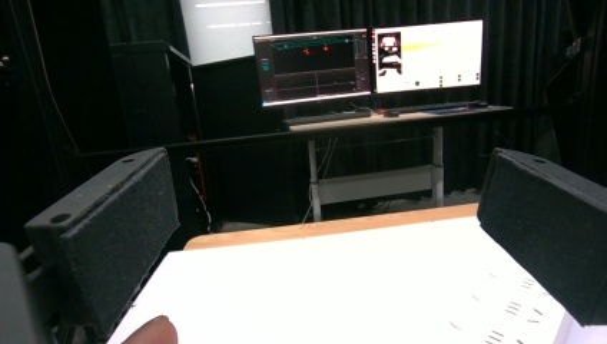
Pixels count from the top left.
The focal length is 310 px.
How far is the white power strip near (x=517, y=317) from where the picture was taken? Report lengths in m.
It's 0.234 meters away.

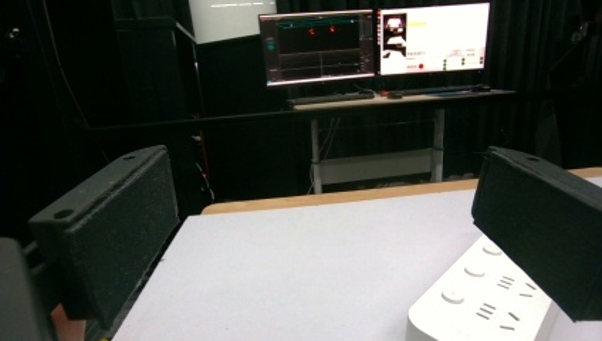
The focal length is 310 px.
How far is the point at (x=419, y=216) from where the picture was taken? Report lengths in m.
It's 0.431 meters away.

